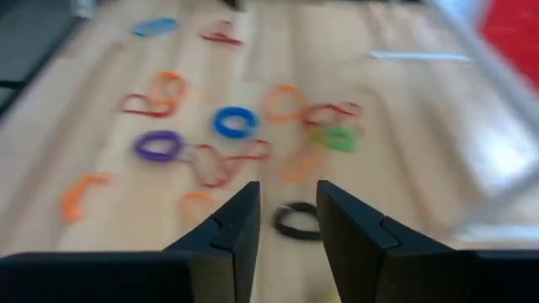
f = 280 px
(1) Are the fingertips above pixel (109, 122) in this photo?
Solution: No
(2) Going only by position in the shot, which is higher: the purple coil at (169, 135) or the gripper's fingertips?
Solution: The purple coil at (169, 135)
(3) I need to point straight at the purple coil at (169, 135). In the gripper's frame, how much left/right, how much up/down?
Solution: Left 0.127 m, down 0.042 m
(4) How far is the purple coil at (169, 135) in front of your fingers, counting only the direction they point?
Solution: 0.215 m
